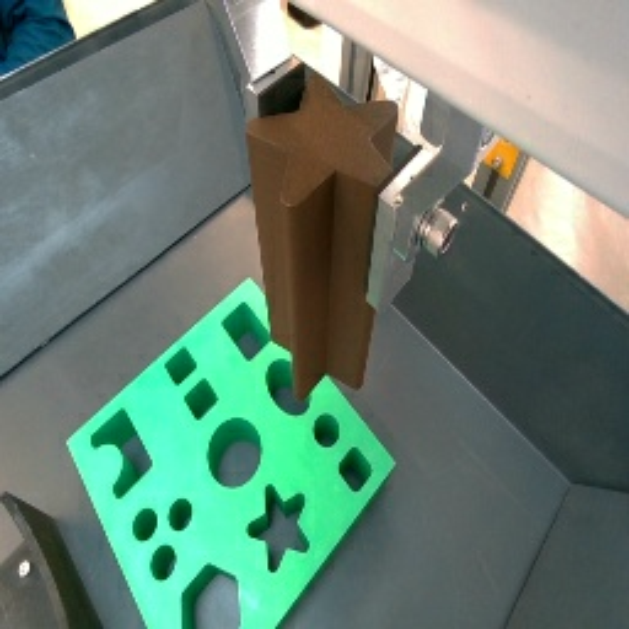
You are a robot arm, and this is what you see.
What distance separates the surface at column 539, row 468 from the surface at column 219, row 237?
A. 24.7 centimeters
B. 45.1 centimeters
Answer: B
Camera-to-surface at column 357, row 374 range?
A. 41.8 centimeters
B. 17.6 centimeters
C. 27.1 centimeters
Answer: B
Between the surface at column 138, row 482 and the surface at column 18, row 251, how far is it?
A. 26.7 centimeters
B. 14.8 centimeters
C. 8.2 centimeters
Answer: A
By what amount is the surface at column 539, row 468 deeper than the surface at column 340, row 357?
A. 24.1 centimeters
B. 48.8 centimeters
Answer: A
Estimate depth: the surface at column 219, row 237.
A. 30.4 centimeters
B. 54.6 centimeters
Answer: B
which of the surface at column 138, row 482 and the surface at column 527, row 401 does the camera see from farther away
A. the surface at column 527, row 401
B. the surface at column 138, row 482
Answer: A
